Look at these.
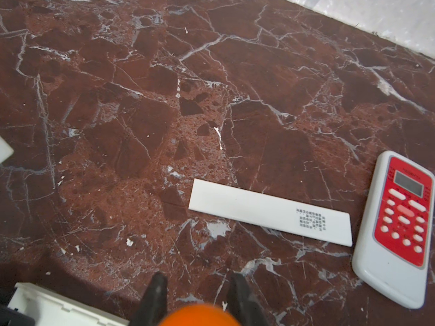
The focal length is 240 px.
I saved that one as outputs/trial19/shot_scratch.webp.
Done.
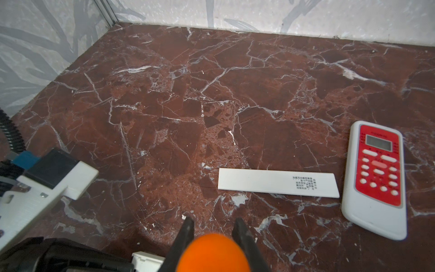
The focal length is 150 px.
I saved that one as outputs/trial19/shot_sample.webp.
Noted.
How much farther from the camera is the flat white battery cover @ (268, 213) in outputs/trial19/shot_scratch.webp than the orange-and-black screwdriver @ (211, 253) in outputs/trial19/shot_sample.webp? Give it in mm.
160 mm
